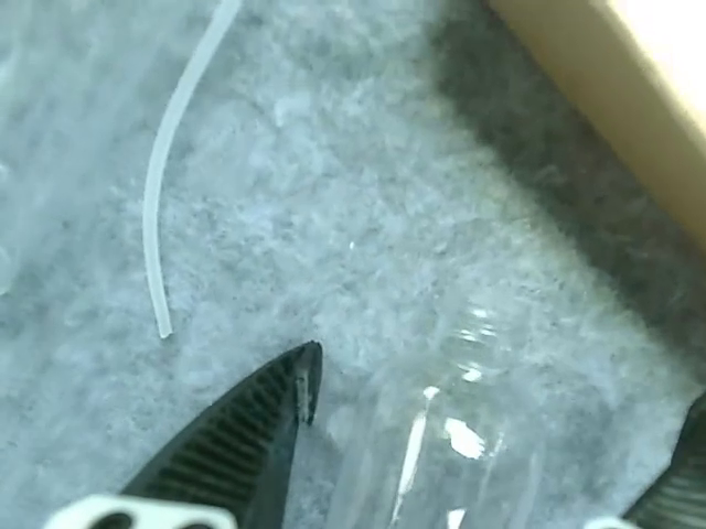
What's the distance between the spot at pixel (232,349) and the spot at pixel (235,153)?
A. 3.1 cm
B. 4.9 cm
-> B
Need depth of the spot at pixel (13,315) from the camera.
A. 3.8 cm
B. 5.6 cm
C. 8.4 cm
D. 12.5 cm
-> D
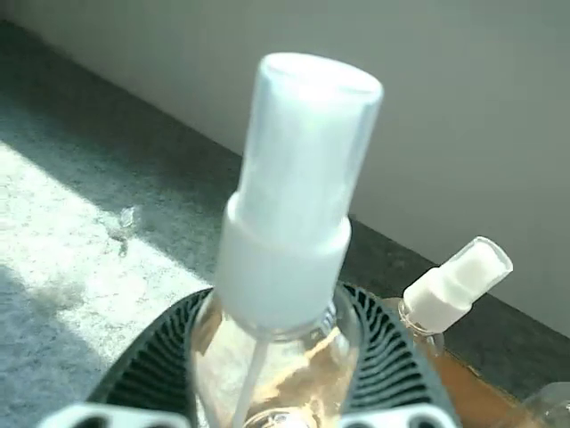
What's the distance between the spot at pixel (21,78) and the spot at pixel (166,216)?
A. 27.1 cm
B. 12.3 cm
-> A
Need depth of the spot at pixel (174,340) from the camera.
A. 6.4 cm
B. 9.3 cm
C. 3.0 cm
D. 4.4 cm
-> B
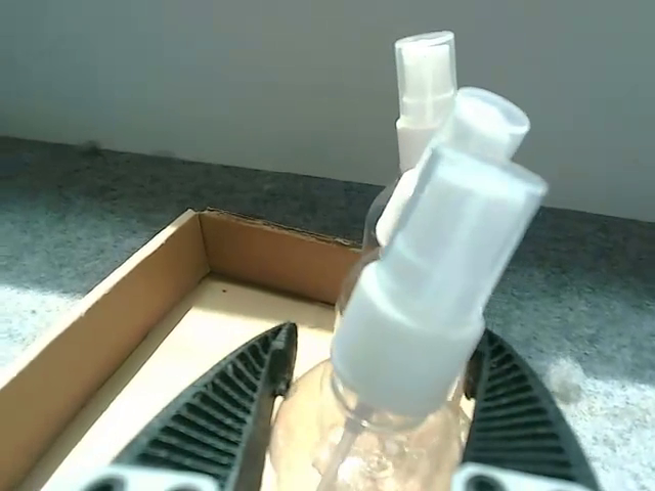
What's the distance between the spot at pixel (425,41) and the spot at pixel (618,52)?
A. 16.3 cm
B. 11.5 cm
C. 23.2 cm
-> C
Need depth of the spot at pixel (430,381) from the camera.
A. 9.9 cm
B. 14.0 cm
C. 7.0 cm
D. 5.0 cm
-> A
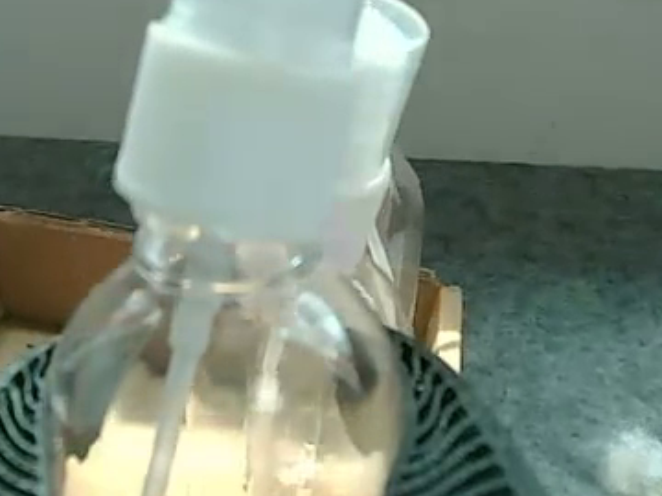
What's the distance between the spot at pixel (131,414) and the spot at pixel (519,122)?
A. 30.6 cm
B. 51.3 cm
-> A
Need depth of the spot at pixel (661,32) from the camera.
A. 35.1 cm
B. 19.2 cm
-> A
